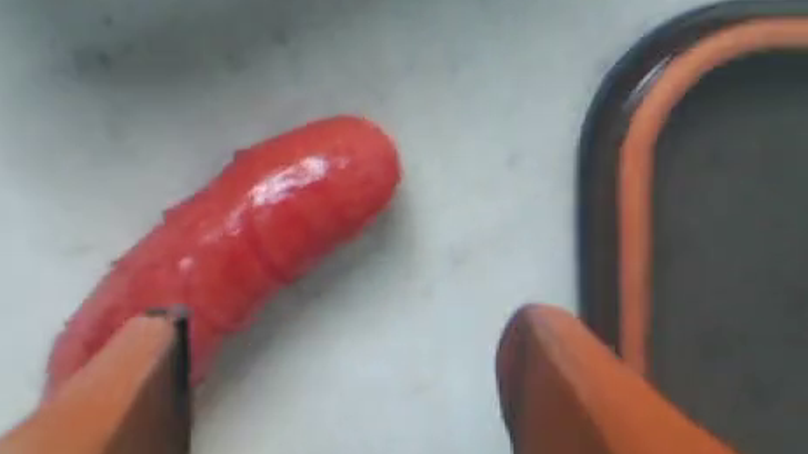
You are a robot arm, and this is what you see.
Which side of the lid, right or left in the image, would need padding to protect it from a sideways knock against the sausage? Left.
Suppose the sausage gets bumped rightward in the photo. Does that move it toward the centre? Yes.
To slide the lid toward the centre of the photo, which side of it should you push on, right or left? Right.
